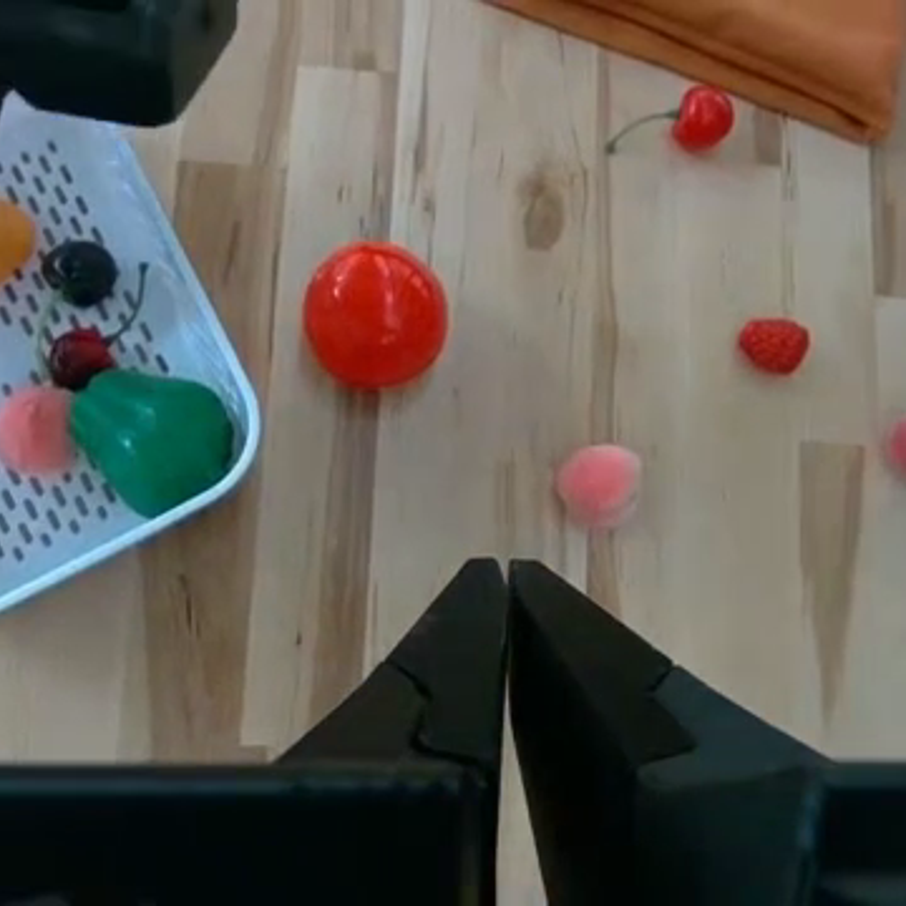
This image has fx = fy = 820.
**Question:** so where's the large red ball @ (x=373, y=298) relative to the camera? x, y, z please, in inches, axes x forward, y left, z up.
**Answer:** (11.6, 1.0, 2.3)

**Question:** What are the coordinates, in inches, of the orange toy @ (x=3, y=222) in a camera-centered frame with axes x forward, y left, z up?
**Answer:** (11.8, 6.4, 3.5)

